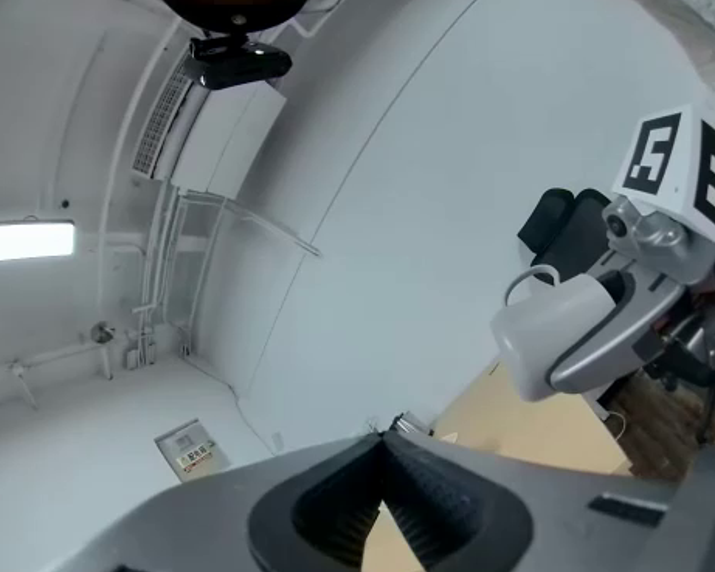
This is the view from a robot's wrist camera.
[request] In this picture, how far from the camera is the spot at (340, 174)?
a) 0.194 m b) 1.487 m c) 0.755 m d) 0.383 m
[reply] b) 1.487 m
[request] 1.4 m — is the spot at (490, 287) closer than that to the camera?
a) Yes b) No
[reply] a) Yes
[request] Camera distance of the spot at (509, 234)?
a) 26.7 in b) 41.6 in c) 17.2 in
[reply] b) 41.6 in
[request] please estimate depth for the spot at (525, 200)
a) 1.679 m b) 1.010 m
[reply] b) 1.010 m
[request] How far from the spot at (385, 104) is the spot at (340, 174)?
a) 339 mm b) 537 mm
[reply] b) 537 mm
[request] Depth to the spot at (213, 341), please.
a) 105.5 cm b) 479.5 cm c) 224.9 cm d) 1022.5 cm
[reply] c) 224.9 cm
